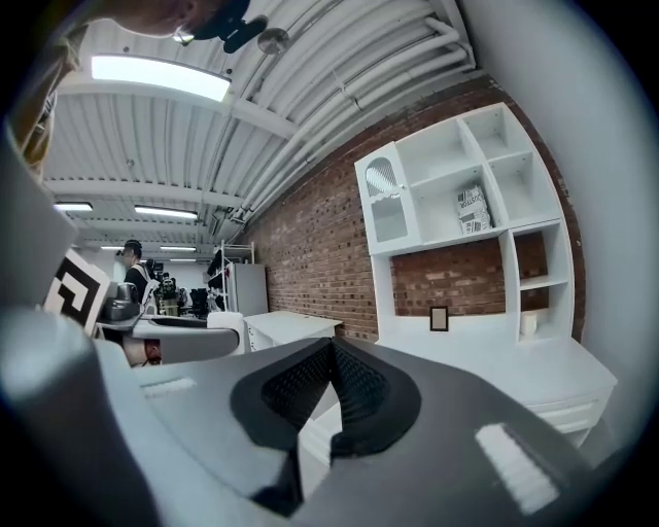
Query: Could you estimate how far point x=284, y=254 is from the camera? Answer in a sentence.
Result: The camera is separated from point x=284, y=254 by 7.1 ft.
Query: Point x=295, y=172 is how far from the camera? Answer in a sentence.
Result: The depth at point x=295, y=172 is 5.8 ft.
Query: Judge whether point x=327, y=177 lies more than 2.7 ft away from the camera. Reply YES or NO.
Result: YES.
